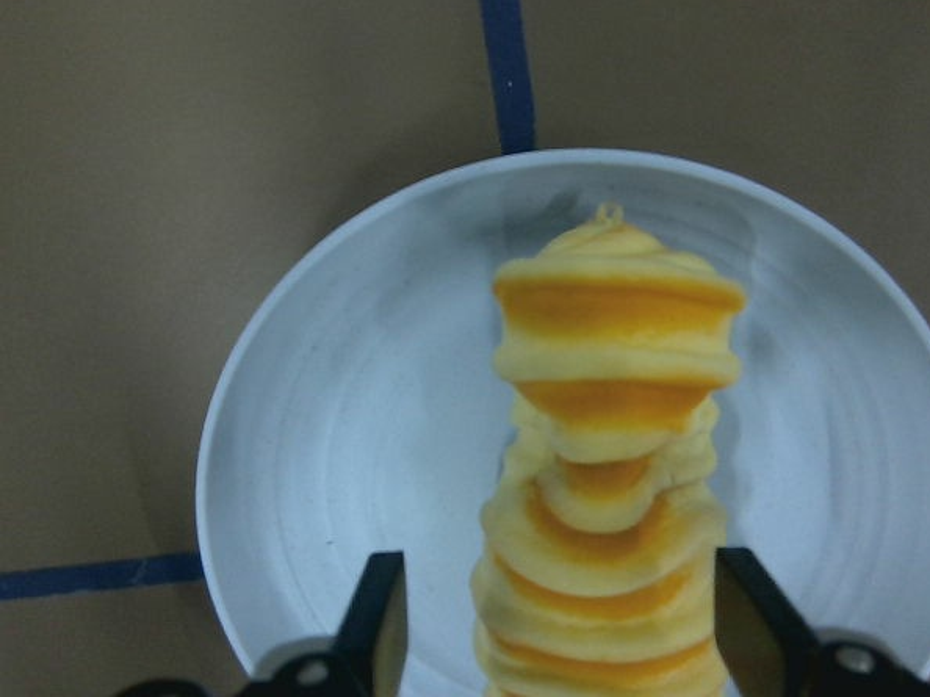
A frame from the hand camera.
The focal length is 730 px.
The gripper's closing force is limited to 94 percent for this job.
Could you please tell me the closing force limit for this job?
94 percent.
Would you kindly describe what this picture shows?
A ridged, yellow and orange item that looks like bread or pastry lies in a round, pale dish on a brown surface with blue strips, with dark gripper fingers at the bottom edge.
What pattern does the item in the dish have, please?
Wavy yellow and orange bands.
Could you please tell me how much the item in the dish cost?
I can't tell from the photo.
